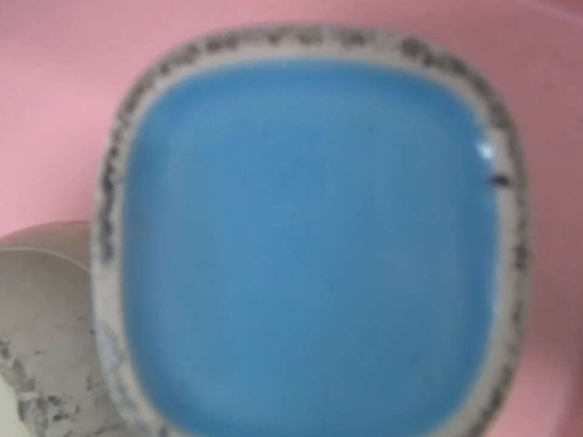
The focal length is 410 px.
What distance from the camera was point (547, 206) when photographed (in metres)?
0.170

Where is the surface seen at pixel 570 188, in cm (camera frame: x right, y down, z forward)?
(11.3, -1.2, 16.8)

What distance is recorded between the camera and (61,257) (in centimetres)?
12.0

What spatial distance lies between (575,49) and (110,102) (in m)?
0.208

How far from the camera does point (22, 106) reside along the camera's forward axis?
0.199 meters

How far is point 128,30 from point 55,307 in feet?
0.450

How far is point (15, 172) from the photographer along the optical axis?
0.200 m

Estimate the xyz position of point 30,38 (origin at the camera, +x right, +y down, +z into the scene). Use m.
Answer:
(-0.133, -0.086, 0.198)

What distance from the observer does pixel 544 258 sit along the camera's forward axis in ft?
0.557

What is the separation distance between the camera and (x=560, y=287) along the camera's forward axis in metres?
0.169

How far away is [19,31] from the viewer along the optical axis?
0.652 ft

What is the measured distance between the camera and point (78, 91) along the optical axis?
0.640 feet

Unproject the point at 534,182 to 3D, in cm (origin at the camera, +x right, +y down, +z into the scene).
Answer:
(10.0, -1.5, 17.0)

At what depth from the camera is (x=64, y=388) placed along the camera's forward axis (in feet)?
0.336

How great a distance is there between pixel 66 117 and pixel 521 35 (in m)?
0.212

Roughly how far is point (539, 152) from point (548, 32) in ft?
0.156

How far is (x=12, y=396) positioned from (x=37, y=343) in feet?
0.041

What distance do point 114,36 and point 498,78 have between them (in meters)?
0.178

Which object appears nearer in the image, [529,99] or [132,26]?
[529,99]
